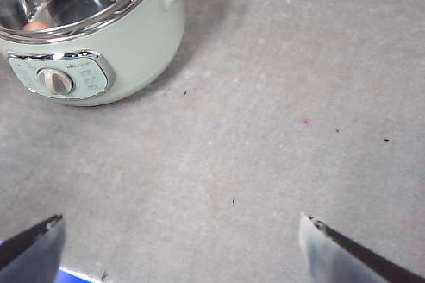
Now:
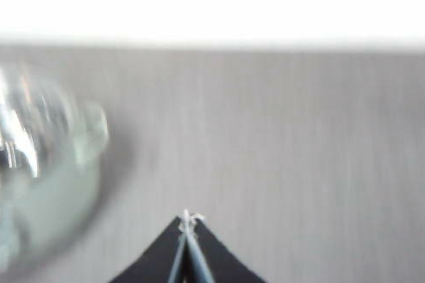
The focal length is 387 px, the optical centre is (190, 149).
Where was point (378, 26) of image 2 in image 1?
out of view
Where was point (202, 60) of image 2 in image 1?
out of view
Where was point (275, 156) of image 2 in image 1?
[388, 19]
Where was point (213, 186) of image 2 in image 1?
[308, 49]
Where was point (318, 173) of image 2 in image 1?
out of view
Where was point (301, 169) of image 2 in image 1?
[418, 37]
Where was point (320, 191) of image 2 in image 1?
out of view
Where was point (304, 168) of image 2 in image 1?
[422, 36]
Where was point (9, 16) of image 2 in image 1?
out of view
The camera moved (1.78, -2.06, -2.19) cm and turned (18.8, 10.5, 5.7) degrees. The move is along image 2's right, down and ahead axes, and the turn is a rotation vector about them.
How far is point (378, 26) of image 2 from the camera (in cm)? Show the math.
Match in image 1: out of view, so can't triangulate
Estimated depth ≈ 77.3 cm
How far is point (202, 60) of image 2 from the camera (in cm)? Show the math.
Match in image 1: out of view, so can't triangulate
Estimated depth ≈ 79.7 cm
